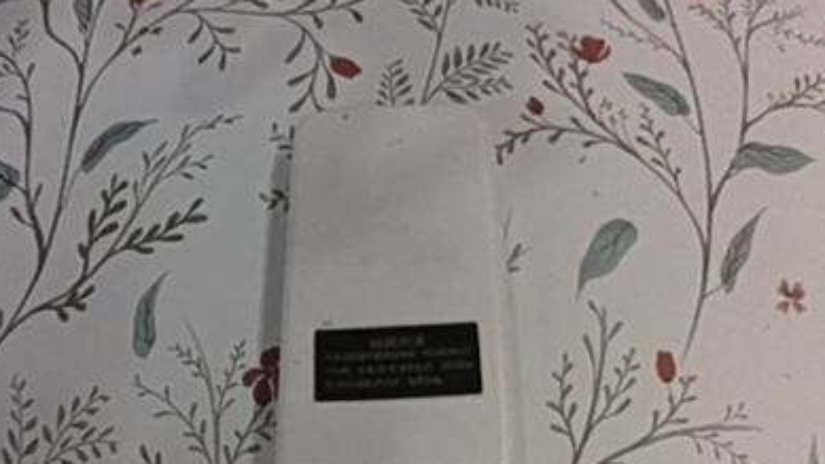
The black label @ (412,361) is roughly 0.016 metres across.
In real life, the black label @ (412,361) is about 0.036 metres long.
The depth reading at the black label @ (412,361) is 0.159 metres.
